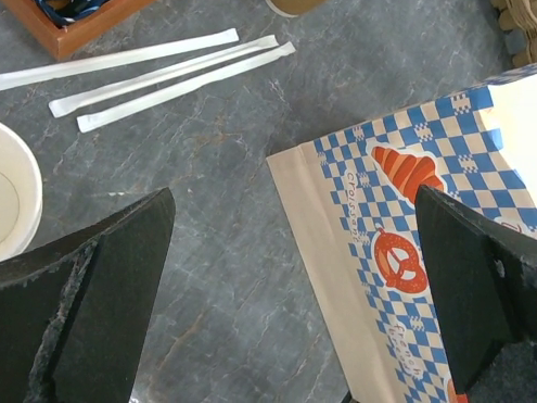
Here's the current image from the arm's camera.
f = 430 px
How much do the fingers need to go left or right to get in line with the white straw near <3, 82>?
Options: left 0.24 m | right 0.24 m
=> left 0.24 m
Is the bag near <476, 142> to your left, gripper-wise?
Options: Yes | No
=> No
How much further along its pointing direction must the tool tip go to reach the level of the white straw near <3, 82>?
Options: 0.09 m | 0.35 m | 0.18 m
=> 0.18 m
